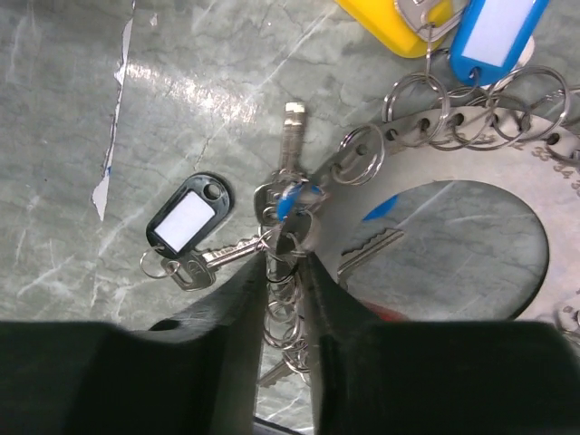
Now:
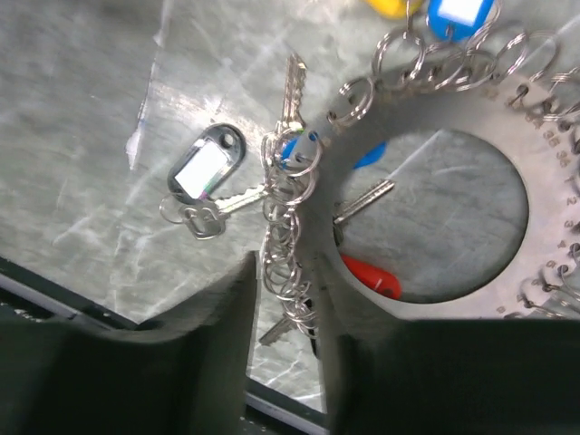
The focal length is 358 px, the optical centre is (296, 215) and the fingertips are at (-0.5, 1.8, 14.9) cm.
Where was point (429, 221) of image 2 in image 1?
[439, 269]
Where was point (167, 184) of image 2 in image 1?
[145, 237]
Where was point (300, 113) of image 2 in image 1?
[299, 163]
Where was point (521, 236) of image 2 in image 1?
[538, 282]
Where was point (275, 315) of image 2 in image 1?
[273, 359]
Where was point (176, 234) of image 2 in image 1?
[159, 285]
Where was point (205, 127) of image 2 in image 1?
[185, 176]
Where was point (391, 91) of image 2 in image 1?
[407, 145]
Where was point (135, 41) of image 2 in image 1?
[91, 78]
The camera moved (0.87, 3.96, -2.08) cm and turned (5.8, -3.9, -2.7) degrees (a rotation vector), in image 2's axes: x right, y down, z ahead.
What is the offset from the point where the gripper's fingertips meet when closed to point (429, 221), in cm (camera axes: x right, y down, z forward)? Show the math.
In image 1: (439, 269)
Lens distortion: small
With the camera's turn undone = (439, 269) rotated by (-5.8, 3.9, 2.7) degrees = (468, 317)
Shift in y = 317 - 221 = 96 px
Pixels from centre = 317 - 215 = 102 px
Depth = (focal length * move down - pixels from centre * move ahead) / shift = (358 * 3.96 - 102 * (-2.08)) / 96 = (1417.68 - (-212.16)) / 96 = 1629.84 / 96 = 17.0 cm
Right of the camera = (x - centre x) * depth / focal length = (429 - 296) * 17.0 / 358 = 6.3 cm
Down from the camera = (y - centre y) * depth / focal length = (221 - 215) * 17.0 / 358 = 0.3 cm
Offset = (right, down, depth) - fingertips = (6.3, 0.3, 17.0) - (-0.5, 1.8, 14.9) = (6.8, -1.5, 2.1) cm
Is that point where the fingertips would close? no
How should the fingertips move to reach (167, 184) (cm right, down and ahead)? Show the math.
In image 1: (145, 237)
Lens distortion: small
With the camera's turn undone = (145, 237) rotated by (-5.8, 3.9, 2.7) degrees = (170, 266)
Shift in y = 266 - 184 = 82 px
Pixels from centre = 266 - 215 = 51 px
Depth = (focal length * move down - pixels from centre * move ahead) / shift = (358 * 3.96 - 51 * (-2.08)) / 82 = (1417.68 - (-106.08)) / 82 = 1523.76 / 82 = 18.6 cm
Right of the camera = (x - centre x) * depth / focal length = (167 - 296) * 18.6 / 358 = -6.7 cm
Down from the camera = (y - centre y) * depth / focal length = (184 - 215) * 18.6 / 358 = -1.6 cm
Offset = (right, down, depth) - fingertips = (-6.7, -1.6, 18.6) - (-0.5, 1.8, 14.9) = (-6.2, -3.4, 3.7) cm
Is that point where the fingertips would close? no
